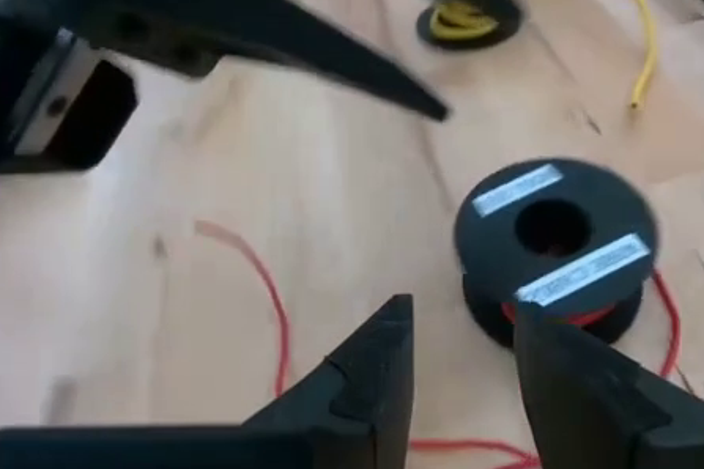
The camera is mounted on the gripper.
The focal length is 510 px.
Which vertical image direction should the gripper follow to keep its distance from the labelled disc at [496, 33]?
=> down
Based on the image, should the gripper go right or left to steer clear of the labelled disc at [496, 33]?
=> left
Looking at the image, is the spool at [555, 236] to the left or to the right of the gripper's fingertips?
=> right
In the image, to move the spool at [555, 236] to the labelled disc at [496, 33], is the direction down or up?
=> up
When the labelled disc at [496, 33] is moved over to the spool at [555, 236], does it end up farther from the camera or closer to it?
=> closer
